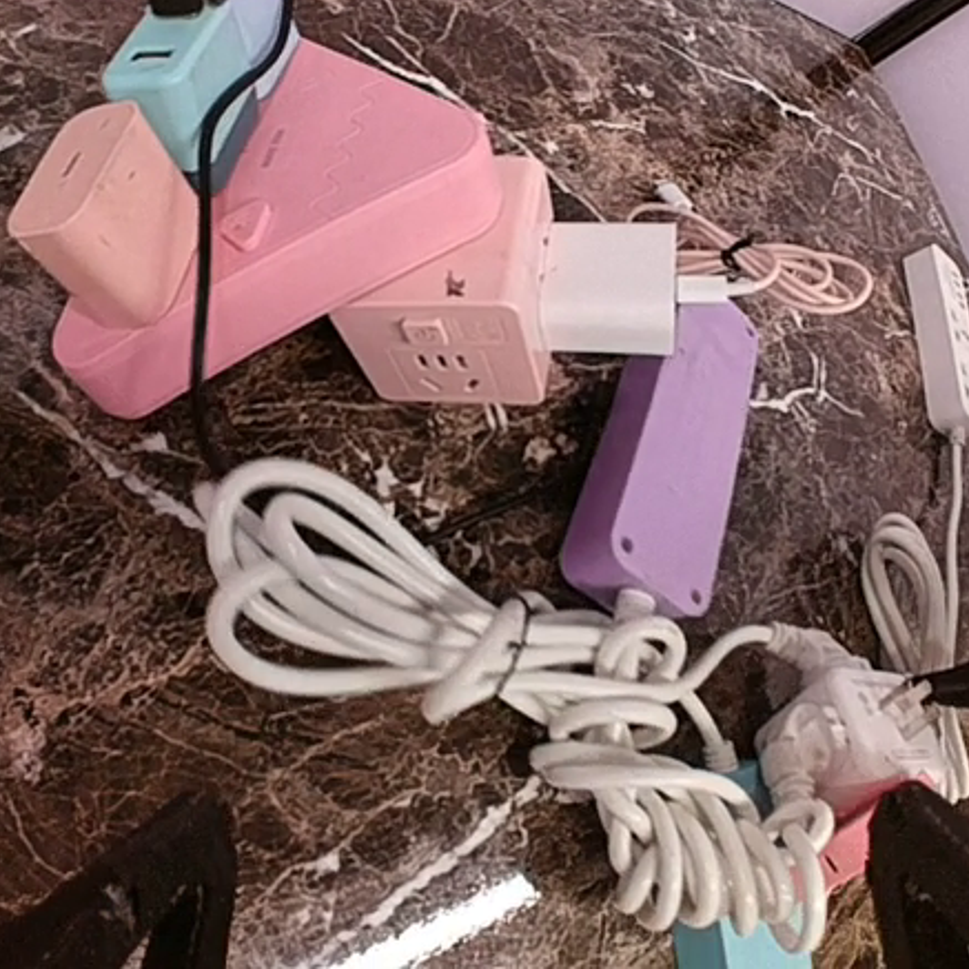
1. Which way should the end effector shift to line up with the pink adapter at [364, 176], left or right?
left
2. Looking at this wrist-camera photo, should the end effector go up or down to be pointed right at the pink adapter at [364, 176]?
up
